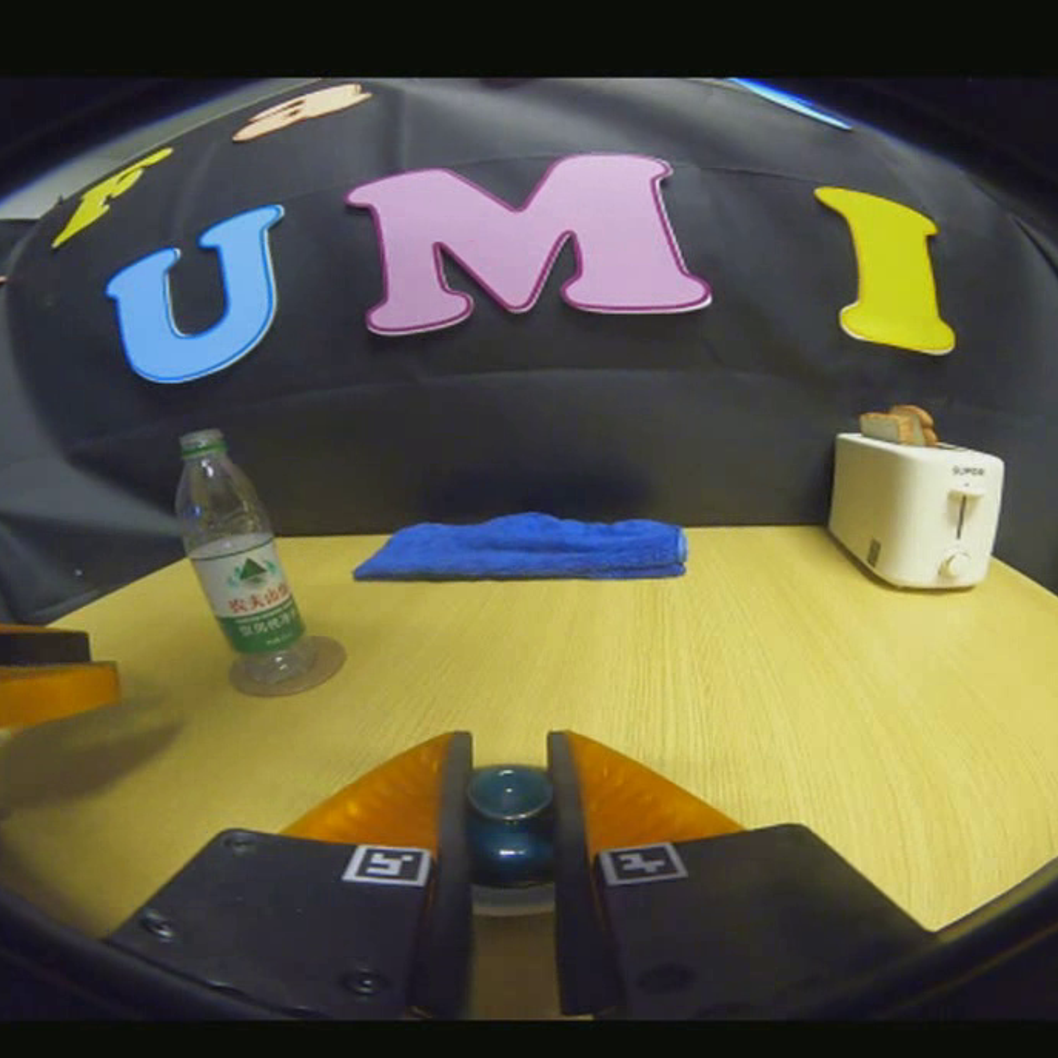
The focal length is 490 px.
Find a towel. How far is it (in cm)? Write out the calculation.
Location: (527, 547)
Opposite edges: (379, 548), (687, 545)
Size in the image = √((687 − 379)² + (548 − 545)²) = 308 px
Physical size ≈ 39.0 cm
Distance from the camera = focal length × physical size / size in the image = 490 × 39.0 / 308 = 62.0 cm
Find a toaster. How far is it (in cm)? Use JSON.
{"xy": [917, 508], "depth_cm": 35.6}
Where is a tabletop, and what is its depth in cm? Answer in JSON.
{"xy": [750, 673], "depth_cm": 32.9}
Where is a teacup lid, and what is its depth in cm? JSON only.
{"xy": [508, 796], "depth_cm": 10.9}
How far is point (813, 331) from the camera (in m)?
0.448
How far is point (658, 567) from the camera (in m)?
0.523
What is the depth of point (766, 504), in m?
0.605
